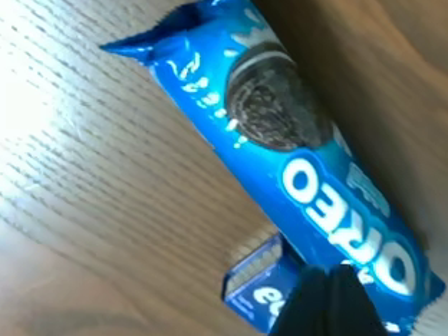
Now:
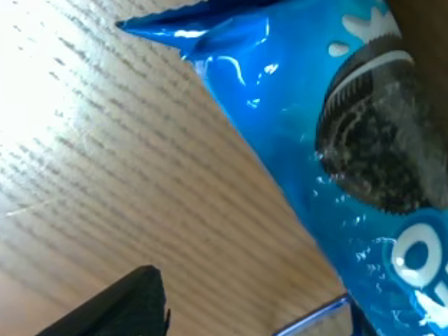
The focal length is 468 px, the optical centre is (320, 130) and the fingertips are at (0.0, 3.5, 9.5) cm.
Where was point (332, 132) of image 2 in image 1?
[233, 102]
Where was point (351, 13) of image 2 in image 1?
[237, 31]
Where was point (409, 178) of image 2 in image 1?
[287, 129]
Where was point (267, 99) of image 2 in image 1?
[192, 85]
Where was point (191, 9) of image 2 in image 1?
[142, 35]
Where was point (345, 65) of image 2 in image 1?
[235, 61]
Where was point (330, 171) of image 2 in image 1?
[237, 127]
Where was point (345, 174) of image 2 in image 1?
[245, 128]
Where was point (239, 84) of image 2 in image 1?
[175, 77]
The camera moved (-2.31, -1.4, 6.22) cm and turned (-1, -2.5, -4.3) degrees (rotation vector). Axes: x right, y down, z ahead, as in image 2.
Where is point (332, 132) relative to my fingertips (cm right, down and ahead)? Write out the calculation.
In image 1: (233, 102)
Lens distortion: small
Corrected for the turn = (233, 102) rotated by (1, 2.5, 4.3) degrees = (256, 88)
Parallax in x = 256 - 332 = -76 px
Pixels from centre = 256 - 320 = -64 px
Depth = (focal length * move right - pixels from centre * move ahead) / parallax = (468 * (-2.31) - (-64) * 6.22) / (-76) = (-1081.08 - (-398.08)) / (-76) = -683 / (-76) = 9.0 cm
Right of the camera = (x - centre x) * depth / focal length = (332 - 320) * 9.0 / 468 = 0.2 cm
Down from the camera = (y - centre y) * depth / focal length = (132 - 130) * 9.0 / 468 = 0.0 cm
Offset = (right, down, depth) - fingertips = (0.2, 0.0, 9.0) - (0.0, 3.5, 9.5) = (0.2, -3.5, -0.5) cm
Between the fingers? no
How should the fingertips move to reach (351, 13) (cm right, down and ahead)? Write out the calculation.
In image 1: (237, 31)
Lens distortion: small
Corrected for the turn = (237, 31) rotated by (1, 2.5, 4.3) degrees = (266, 18)
Parallax in x = 266 - 351 = -85 px
Pixels from centre = 266 - 320 = -54 px
Depth = (focal length * move right - pixels from centre * move ahead) / parallax = (468 * (-2.31) - (-54) * 6.22) / (-85) = (-1081.08 - (-335.88)) / (-85) = -745.2 / (-85) = 8.8 cm
Right of the camera = (x - centre x) * depth / focal length = (351 - 320) * 8.8 / 468 = 0.6 cm
Down from the camera = (y - centre y) * depth / focal length = (13 - 130) * 8.8 / 468 = -2.2 cm
Offset = (right, down, depth) - fingertips = (0.6, -2.2, 8.8) - (0.0, 3.5, 9.5) = (0.6, -5.7, -0.7) cm
Between the fingers? no
